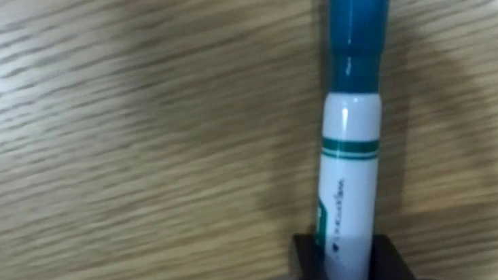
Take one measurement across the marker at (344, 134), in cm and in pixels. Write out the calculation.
Actual size: about 1.6 cm
Endpoints: (322, 134), (379, 136)
Size in the image = sqrt((379 - 322)^2 + (136 - 134)^2) = 57 px
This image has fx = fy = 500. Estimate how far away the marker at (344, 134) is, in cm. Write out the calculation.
Distance = focal length * actual size / size in the image = 500 * 1.6 / 57 = 14.0 cm
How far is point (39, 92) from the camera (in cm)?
16.8
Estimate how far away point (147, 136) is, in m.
0.170
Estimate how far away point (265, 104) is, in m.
0.164
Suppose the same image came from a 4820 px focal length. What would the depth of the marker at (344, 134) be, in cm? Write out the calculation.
Distance = focal length * actual size / size in the image = 4820 * 1.6 / 57 = 135.3 cm
